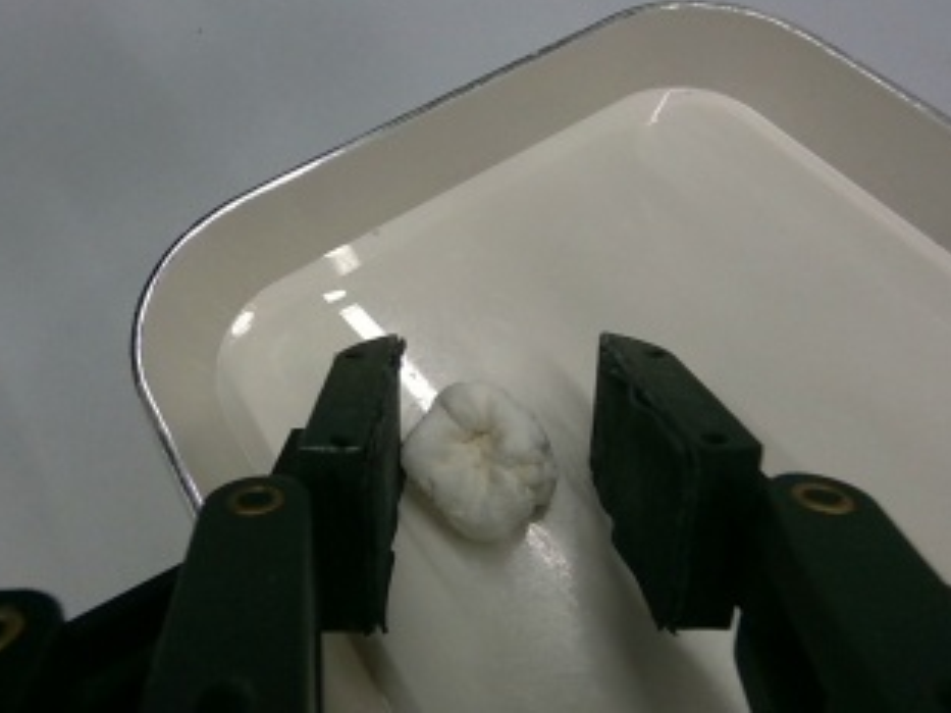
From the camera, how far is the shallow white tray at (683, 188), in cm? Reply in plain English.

The shallow white tray at (683, 188) lies at roughly 14.2 cm from the camera.

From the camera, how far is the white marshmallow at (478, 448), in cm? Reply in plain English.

The white marshmallow at (478, 448) lies at roughly 10.0 cm from the camera.

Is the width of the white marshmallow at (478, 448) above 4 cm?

No

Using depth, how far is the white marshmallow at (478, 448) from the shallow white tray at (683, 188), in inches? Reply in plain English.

The distance separating the white marshmallow at (478, 448) and the shallow white tray at (683, 188) is roughly 3.1 in.

